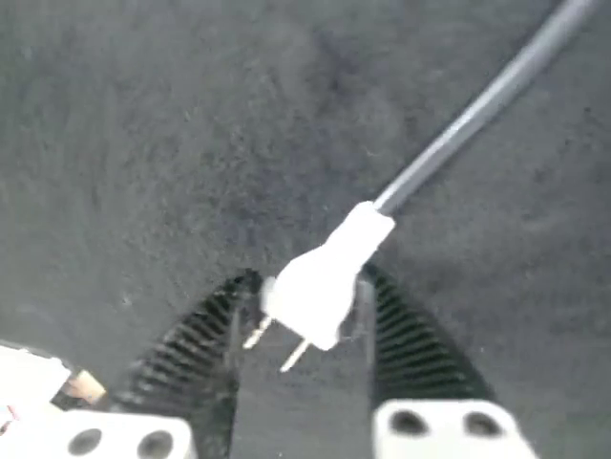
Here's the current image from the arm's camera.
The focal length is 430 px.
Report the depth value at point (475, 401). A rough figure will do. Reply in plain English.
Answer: In camera coordinates, point (475, 401) has a depth of 3 inches.
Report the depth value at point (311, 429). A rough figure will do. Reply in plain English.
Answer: In camera coordinates, point (311, 429) has a depth of 8 inches.
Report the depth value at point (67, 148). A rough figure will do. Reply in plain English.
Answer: In camera coordinates, point (67, 148) has a depth of 5 inches.
